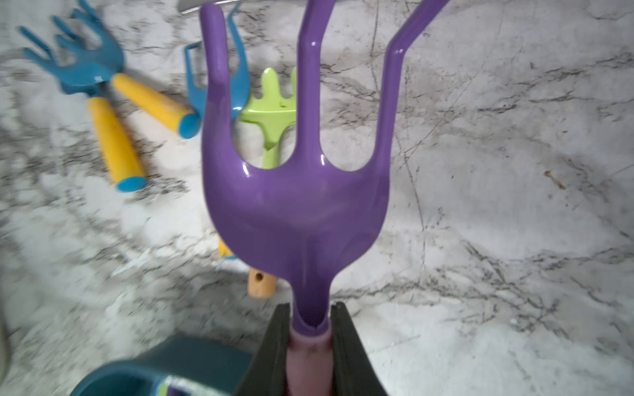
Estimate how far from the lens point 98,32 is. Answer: 9.9 inches
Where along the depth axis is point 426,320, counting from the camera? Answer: 7.2 inches
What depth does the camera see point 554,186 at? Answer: 7.2 inches
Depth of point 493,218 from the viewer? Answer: 7.3 inches
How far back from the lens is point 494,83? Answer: 7.8 inches
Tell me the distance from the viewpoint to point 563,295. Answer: 6.8 inches
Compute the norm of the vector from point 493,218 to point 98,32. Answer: 17.4 inches
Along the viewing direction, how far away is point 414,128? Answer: 8.0 inches
